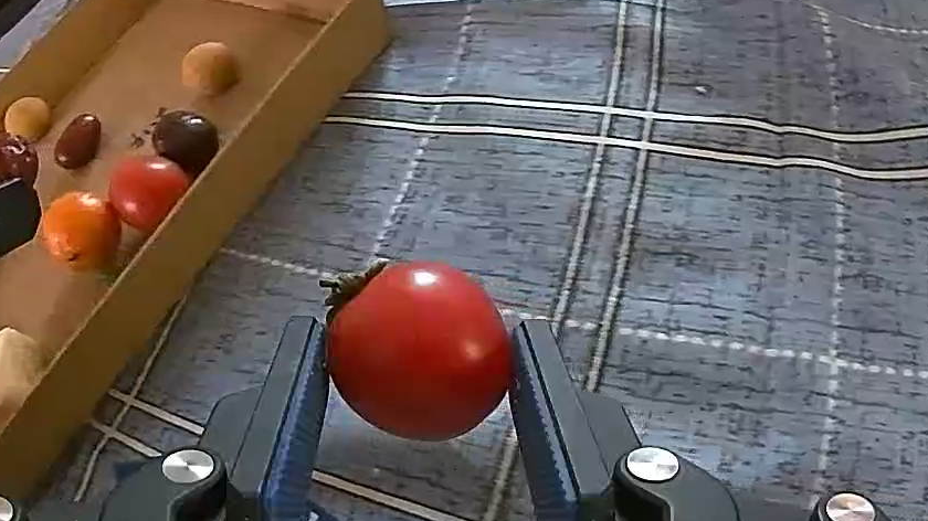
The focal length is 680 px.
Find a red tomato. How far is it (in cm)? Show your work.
Position in the image: (417, 341)
Edge pixels: (327, 351), (509, 351)
Apparent span = 509 − 327 = 182 px
True span ≈ 3.1 cm
Distance = focal length × true span / apparent span = 680 × 3.1 / 182 = 11.6 cm
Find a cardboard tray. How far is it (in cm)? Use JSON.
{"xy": [97, 63], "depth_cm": 38.7}
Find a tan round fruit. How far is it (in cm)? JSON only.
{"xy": [208, 67], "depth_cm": 30.9}
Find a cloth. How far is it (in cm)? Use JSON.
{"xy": [914, 212], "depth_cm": 17.8}
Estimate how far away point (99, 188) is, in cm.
30.6
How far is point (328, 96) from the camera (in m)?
0.287
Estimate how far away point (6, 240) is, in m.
0.161
